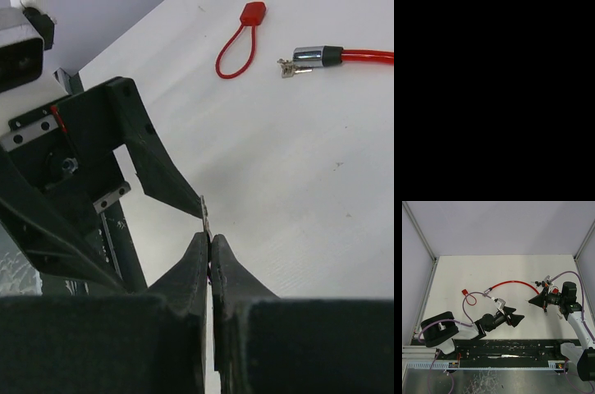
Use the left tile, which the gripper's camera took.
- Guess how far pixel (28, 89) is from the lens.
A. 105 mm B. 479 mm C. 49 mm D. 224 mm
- D
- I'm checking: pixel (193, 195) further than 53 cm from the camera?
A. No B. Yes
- A
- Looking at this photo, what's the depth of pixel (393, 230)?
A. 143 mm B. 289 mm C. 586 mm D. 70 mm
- B
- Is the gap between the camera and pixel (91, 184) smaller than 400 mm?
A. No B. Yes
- B
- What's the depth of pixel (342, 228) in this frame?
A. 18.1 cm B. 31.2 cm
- B
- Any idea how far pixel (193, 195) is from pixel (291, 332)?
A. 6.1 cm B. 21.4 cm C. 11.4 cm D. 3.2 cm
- B
